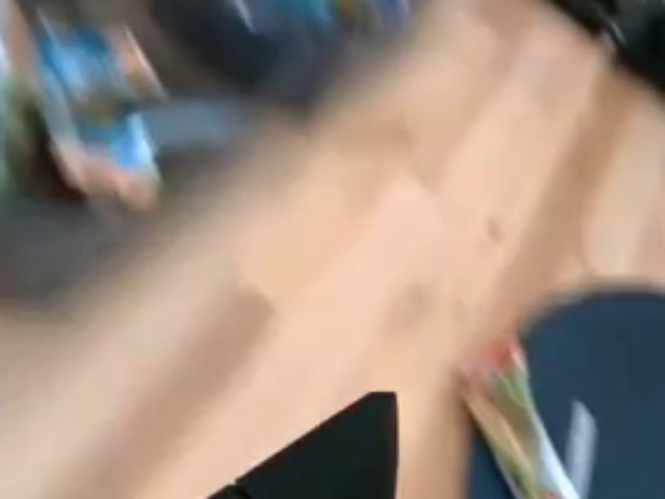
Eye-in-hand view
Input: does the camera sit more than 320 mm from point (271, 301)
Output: Yes.
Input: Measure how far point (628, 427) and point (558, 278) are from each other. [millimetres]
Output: 112
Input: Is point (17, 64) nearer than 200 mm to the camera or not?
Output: No.
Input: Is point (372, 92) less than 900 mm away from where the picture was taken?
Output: Yes.
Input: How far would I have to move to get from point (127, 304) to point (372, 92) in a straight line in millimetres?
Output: 245
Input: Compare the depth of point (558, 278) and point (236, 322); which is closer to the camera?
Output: point (236, 322)
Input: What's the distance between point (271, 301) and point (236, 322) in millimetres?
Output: 24
